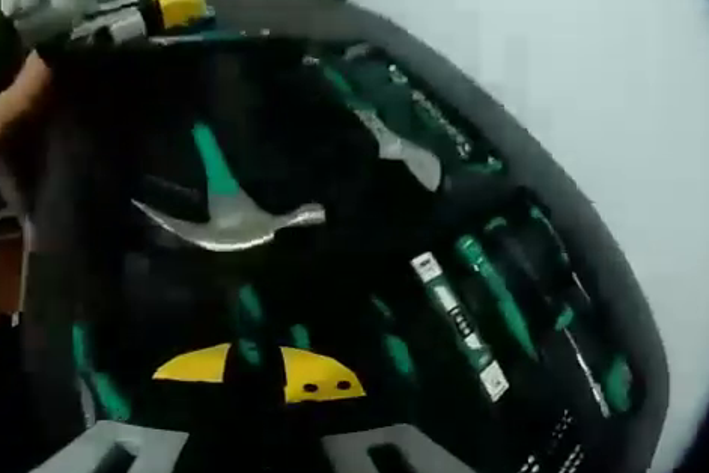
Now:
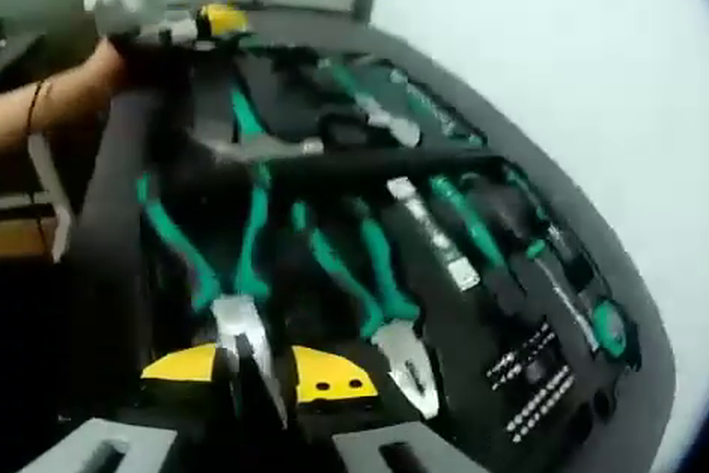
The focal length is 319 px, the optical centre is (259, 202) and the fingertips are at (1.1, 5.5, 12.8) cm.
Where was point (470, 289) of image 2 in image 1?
[500, 398]
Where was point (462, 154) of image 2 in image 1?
[485, 194]
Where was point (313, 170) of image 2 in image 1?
[320, 262]
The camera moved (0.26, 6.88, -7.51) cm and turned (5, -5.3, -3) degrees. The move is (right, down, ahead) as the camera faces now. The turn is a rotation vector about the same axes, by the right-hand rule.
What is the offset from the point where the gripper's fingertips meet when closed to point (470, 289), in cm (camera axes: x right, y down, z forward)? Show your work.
Match in image 1: (500, 398)
Lens distortion: too large to triangulate
Depth by eye: about 16.5 cm
Right of the camera: about 13.4 cm
Down from the camera: about 5.6 cm
Offset = (right, down, depth) - fingertips = (13.4, 5.6, 16.5) - (1.1, 5.5, 12.8) = (12.3, 0.1, 3.7) cm
Between the fingers? no
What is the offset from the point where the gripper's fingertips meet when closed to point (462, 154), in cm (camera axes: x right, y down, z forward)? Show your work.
Match in image 1: (485, 194)
Lens distortion: too large to triangulate
Depth by eye: about 27.1 cm
Right of the camera: about 20.4 cm
Down from the camera: about -4.8 cm
Offset = (right, down, depth) - fingertips = (20.4, -4.8, 27.1) - (1.1, 5.5, 12.8) = (19.3, -10.3, 14.3) cm
Between the fingers? no
